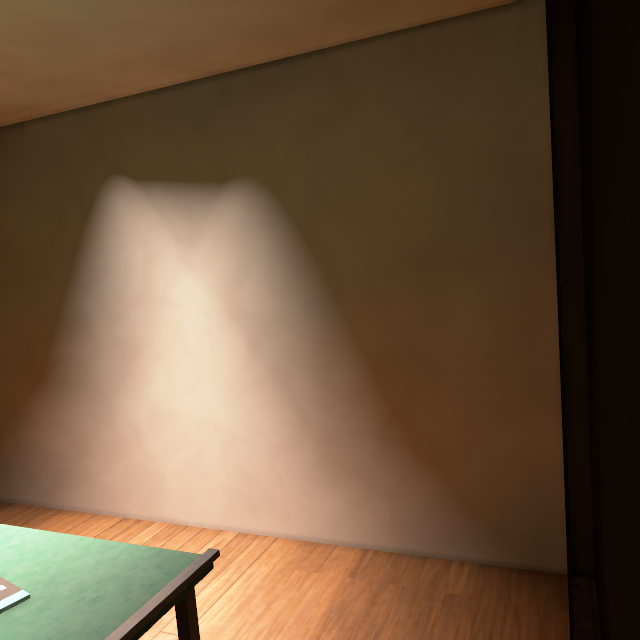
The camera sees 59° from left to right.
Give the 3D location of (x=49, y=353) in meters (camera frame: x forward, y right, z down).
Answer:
(3.929, -1.876, 0.232)

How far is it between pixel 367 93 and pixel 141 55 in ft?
3.726

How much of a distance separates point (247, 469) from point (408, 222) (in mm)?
1741

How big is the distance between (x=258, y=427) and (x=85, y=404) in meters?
1.338

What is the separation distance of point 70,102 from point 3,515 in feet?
9.481

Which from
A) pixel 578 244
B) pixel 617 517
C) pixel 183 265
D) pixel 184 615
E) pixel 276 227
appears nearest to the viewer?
pixel 617 517

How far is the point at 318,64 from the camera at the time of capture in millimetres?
2928

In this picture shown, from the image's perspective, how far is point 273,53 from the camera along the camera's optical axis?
292.0 centimetres

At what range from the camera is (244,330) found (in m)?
3.300

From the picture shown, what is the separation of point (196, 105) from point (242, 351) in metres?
1.435

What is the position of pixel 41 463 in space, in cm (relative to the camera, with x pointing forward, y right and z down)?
(409.9, -201.5, 103.8)

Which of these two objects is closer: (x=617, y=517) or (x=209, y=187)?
(x=617, y=517)

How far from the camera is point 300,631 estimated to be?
8.229ft

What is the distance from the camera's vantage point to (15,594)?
1603 mm

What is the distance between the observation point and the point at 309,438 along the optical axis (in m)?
3.224

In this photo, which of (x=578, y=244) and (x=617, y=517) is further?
(x=578, y=244)

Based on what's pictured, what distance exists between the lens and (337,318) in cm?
306.5

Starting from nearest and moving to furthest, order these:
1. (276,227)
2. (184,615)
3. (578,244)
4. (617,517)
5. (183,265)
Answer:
(617,517) → (184,615) → (578,244) → (276,227) → (183,265)

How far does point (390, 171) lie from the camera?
2854 millimetres

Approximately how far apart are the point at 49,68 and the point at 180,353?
1.688 meters

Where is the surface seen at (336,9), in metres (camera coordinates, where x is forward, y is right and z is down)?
(2.469, 0.072, -1.353)

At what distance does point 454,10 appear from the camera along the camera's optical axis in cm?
257.9

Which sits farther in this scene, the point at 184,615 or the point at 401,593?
the point at 401,593
